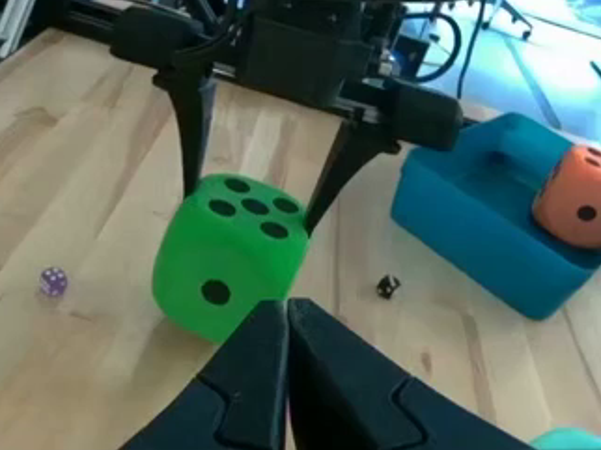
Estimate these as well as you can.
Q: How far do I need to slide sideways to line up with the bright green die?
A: My estimate is 1.2 centimeters left.
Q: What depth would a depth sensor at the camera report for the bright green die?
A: Somewhere near 33.4 centimeters.
